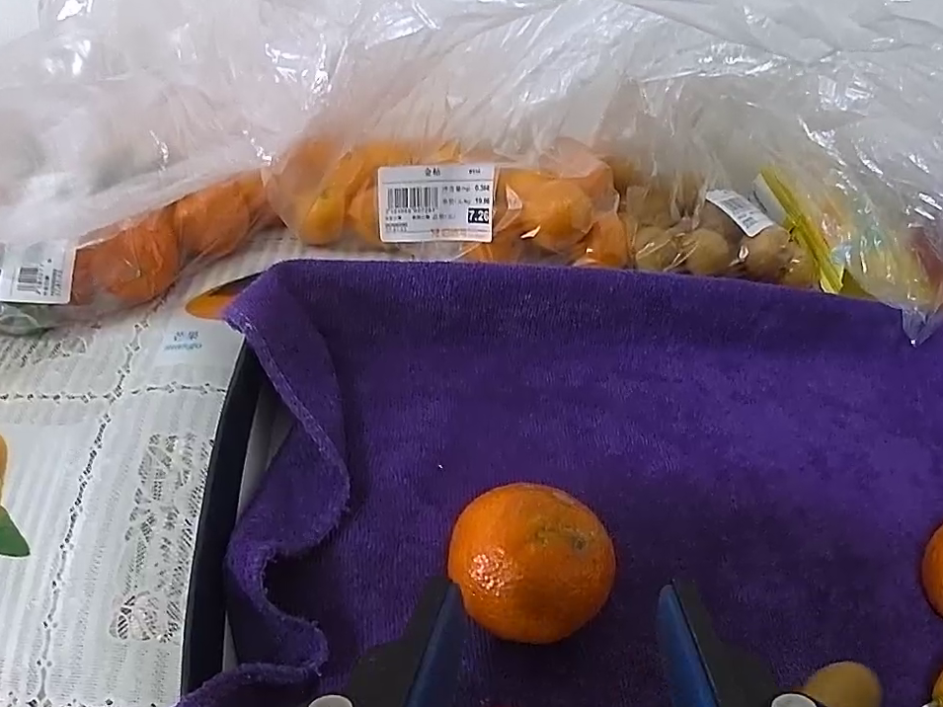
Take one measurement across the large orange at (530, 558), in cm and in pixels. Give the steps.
Real span ≈ 4.0 cm
Edges: (494, 489), (569, 634)
Span in pixels = √((569 - 494)² + (634 - 489)²) = 163 px
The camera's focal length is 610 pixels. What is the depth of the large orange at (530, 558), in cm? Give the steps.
Depth = focal length · real span / span in pixels = 610 · 4.0 / 163 = 15.0 cm
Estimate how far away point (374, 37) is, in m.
0.138
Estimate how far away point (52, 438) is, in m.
0.166
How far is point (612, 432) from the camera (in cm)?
21.5
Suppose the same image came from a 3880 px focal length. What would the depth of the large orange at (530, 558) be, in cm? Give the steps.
Depth = focal length · real span / span in pixels = 3880 · 4.0 / 163 = 95.2 cm
